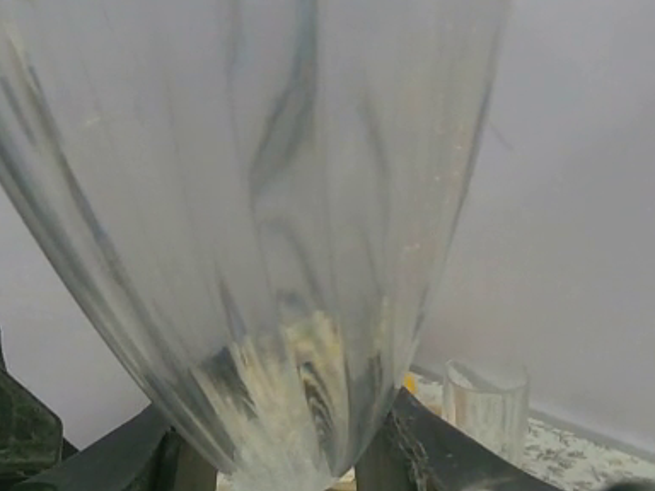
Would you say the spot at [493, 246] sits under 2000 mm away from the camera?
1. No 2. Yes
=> 2
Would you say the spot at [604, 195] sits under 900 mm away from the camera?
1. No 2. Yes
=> 2
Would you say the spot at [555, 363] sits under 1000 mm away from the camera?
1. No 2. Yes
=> 2
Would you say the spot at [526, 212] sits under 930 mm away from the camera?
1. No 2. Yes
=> 2
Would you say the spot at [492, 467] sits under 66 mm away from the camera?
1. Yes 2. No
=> 2
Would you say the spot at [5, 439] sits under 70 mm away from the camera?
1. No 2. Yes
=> 1
